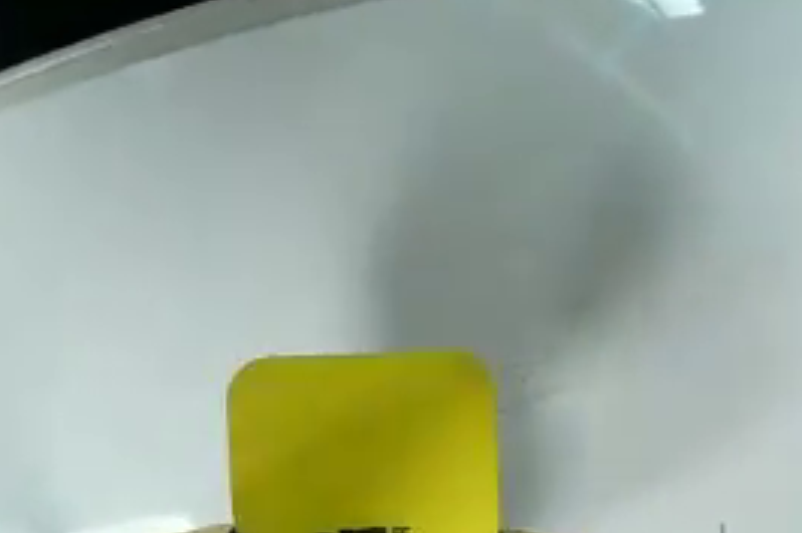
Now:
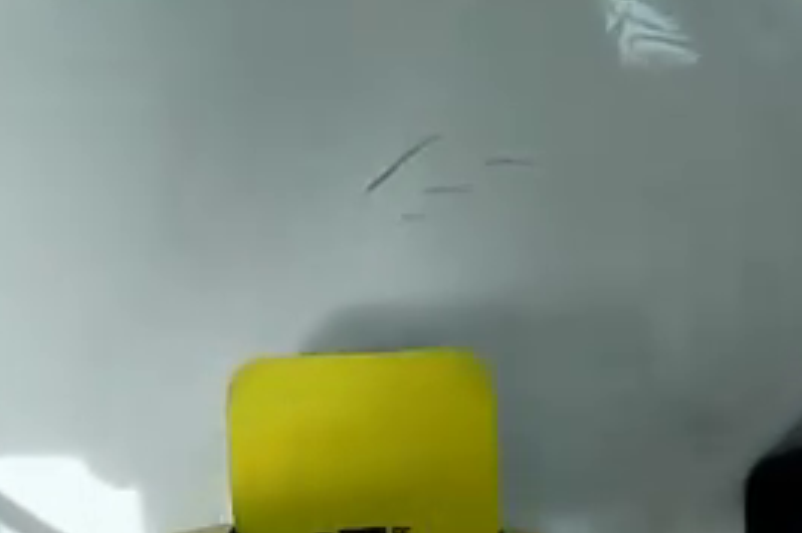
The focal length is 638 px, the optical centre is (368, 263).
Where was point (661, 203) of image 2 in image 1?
out of view
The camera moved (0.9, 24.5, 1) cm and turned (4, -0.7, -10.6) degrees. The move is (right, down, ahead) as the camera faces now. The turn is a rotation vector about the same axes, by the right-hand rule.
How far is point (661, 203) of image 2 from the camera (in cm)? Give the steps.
Match in image 1: out of view, so can't triangulate
Estimated depth ≈ 16.0 cm
